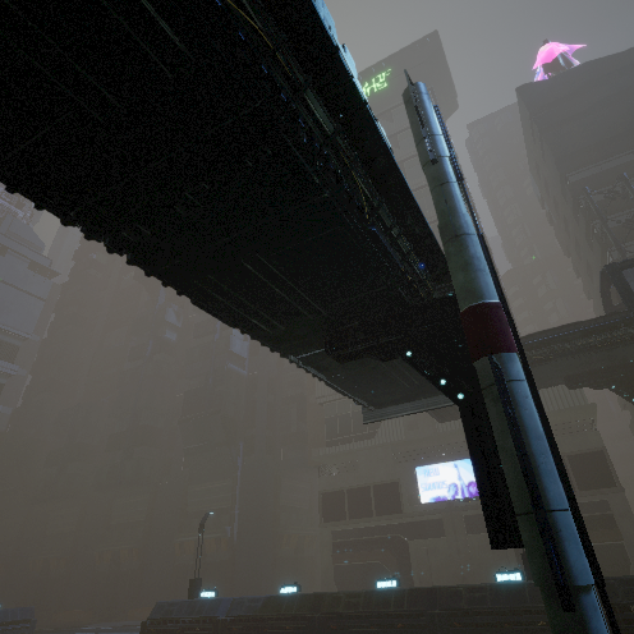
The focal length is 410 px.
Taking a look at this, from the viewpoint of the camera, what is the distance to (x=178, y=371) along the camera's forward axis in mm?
57236

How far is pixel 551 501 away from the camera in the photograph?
20.0 feet

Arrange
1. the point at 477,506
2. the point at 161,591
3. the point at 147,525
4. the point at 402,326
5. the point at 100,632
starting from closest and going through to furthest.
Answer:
1. the point at 402,326
2. the point at 477,506
3. the point at 100,632
4. the point at 161,591
5. the point at 147,525

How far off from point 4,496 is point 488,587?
67405mm

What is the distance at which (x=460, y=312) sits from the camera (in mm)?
8169

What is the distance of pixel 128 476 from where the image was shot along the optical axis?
48116 millimetres

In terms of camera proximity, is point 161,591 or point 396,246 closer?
point 396,246

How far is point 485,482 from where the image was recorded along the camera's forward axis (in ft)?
24.6

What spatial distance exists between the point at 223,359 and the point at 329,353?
132 ft

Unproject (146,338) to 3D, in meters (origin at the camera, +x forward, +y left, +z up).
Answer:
(59.78, 24.07, -2.78)

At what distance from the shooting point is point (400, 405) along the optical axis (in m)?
16.0

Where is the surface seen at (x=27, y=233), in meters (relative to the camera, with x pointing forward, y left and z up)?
(73.09, 50.23, 14.84)

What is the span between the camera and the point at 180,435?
51.9 m

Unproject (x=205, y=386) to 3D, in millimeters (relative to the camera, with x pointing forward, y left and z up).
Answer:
(48537, 12750, -7848)

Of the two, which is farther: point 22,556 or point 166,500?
point 22,556

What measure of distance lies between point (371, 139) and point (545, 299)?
263 ft

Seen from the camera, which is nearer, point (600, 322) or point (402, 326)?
point (402, 326)

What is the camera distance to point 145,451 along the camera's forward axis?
50317 millimetres

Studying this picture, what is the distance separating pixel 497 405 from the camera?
23.0 ft

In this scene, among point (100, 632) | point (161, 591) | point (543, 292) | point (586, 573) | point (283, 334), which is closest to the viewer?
point (586, 573)

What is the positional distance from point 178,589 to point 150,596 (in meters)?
3.78

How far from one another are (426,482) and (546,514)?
31095mm

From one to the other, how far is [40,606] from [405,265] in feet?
207
